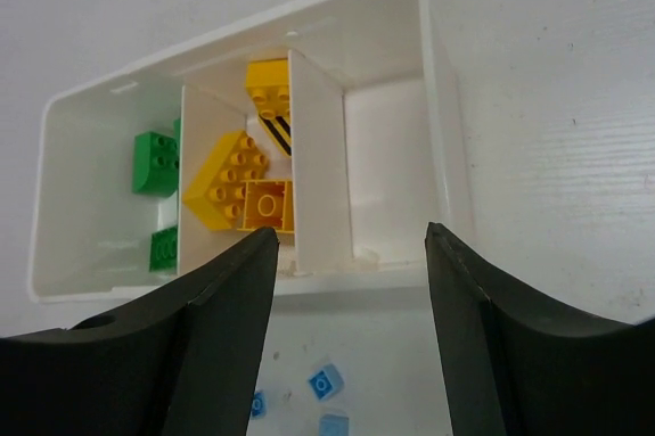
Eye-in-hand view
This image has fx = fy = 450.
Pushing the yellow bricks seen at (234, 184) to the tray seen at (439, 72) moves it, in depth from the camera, closer
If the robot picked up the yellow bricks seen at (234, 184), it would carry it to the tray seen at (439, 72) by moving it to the right in the frame.
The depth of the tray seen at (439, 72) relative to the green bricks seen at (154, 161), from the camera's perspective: closer.
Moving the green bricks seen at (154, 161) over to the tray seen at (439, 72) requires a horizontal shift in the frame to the right.
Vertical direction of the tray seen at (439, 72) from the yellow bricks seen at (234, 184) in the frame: up
